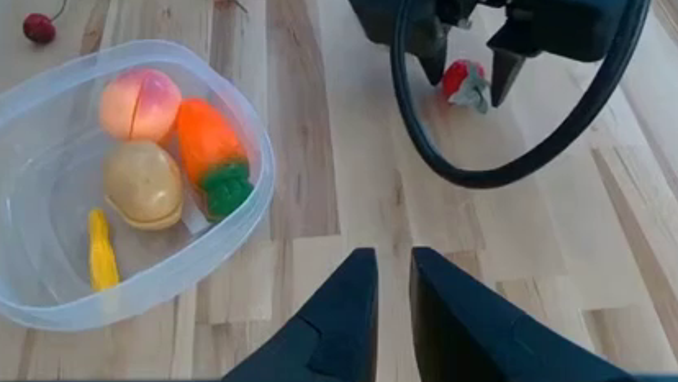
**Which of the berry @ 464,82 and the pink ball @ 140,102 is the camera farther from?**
The berry.

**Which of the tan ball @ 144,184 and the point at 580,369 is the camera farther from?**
The tan ball @ 144,184.

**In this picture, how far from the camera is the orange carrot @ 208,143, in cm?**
32.0 cm.

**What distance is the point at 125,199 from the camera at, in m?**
0.306 m.

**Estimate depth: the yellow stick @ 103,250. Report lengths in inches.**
12.4 in.

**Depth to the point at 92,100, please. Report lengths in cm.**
38.7 cm.

